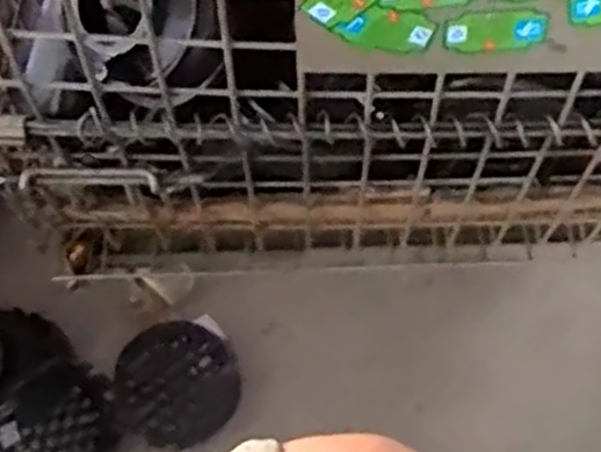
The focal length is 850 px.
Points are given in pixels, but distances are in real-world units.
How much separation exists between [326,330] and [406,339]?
9.4 centimetres

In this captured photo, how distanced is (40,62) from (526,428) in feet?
2.070

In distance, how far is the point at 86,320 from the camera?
99.3cm

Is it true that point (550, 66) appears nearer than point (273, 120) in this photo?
Yes

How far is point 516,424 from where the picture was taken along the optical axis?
3.086 feet

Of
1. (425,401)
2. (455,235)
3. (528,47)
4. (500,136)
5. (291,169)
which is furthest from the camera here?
(425,401)

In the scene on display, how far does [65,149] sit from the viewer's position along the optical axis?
0.694m

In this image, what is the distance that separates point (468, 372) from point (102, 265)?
1.391 ft

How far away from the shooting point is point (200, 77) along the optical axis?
0.623 metres

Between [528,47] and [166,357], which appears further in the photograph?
[166,357]

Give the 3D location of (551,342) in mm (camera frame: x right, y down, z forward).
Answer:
(295, 136, 982)

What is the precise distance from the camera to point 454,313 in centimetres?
99.9

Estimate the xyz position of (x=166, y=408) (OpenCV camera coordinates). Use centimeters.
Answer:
(-14.0, 19.2, 91.4)

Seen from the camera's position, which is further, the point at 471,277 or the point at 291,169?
the point at 471,277

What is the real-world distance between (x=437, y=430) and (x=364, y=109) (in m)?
0.457

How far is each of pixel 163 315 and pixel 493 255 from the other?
37.6cm

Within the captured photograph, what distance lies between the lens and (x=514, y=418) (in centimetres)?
94.3

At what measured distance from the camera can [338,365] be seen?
0.980 m

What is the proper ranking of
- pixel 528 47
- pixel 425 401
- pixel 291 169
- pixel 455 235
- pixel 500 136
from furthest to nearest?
pixel 425 401 > pixel 455 235 > pixel 291 169 > pixel 500 136 > pixel 528 47

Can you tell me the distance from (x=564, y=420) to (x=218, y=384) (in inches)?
15.25

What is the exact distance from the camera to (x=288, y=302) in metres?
1.016

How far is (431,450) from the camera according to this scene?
36.70 inches

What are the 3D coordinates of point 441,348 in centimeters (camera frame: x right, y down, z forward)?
(16.4, 14.2, 98.4)
